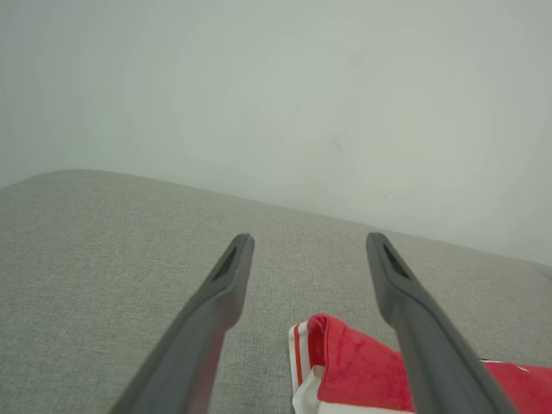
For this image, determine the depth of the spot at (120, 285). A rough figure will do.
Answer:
Estimated at 24 centimeters.
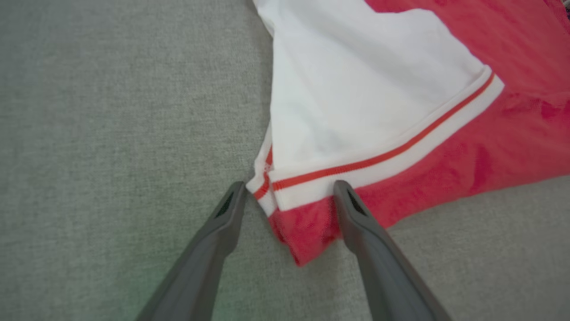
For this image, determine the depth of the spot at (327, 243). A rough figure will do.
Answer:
Estimated at 10 centimeters.
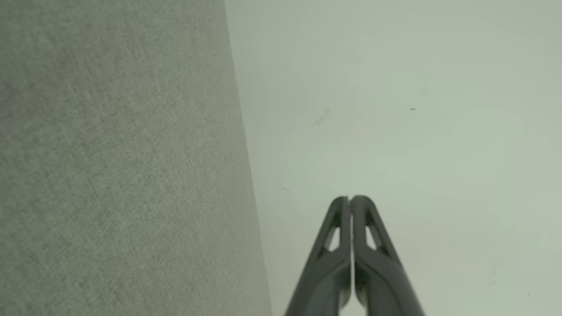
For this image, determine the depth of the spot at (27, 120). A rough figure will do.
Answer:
Estimated at 14 centimeters.
